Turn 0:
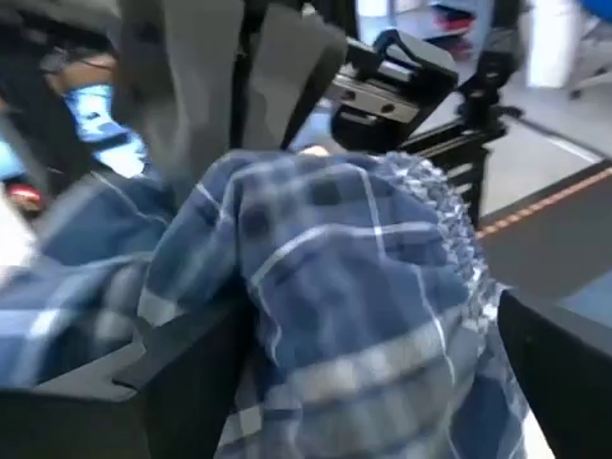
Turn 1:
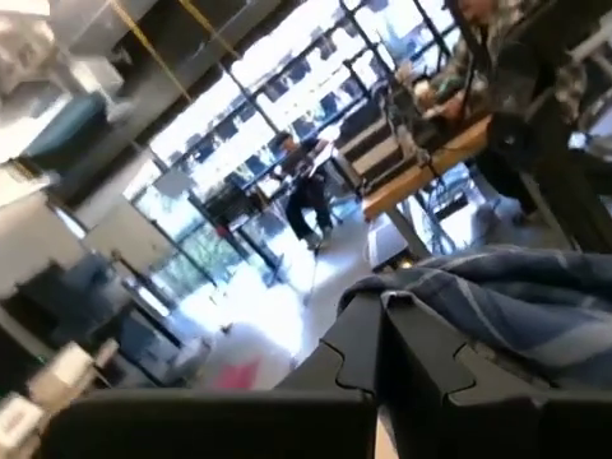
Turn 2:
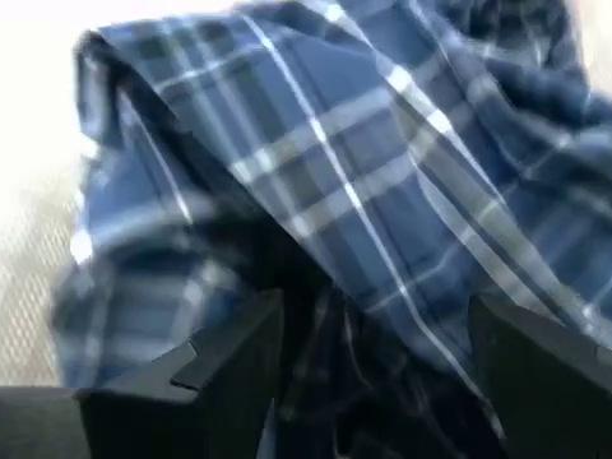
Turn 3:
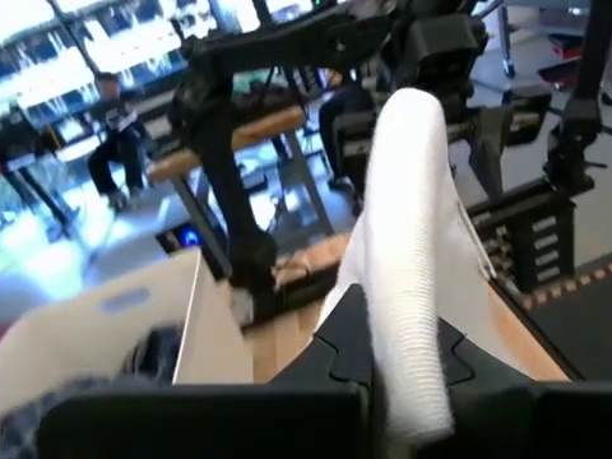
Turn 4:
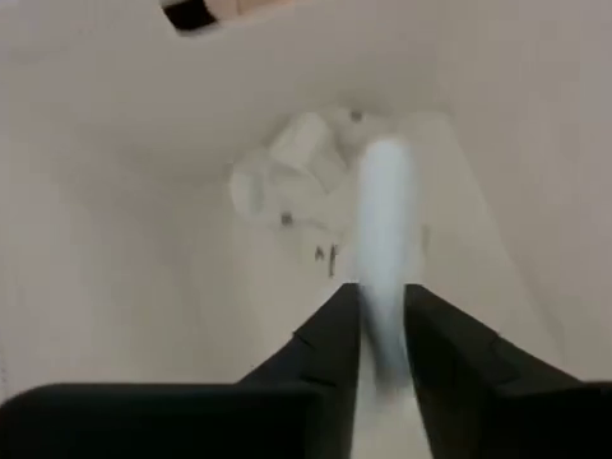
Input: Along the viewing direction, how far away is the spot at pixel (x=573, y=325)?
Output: about 27.7 cm
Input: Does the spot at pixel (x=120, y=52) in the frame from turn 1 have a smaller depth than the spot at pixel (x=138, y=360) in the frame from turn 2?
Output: no
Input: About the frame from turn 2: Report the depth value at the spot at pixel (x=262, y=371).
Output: about 8.3 cm
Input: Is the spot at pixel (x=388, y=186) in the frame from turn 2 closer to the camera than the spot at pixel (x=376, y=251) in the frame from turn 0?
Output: no
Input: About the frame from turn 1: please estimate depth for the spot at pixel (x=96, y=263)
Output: about 391.9 cm
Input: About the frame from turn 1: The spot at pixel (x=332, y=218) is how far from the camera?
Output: about 427.7 cm
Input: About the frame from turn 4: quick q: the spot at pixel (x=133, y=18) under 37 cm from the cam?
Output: yes
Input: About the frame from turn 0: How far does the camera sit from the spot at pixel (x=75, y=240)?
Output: about 12.1 cm
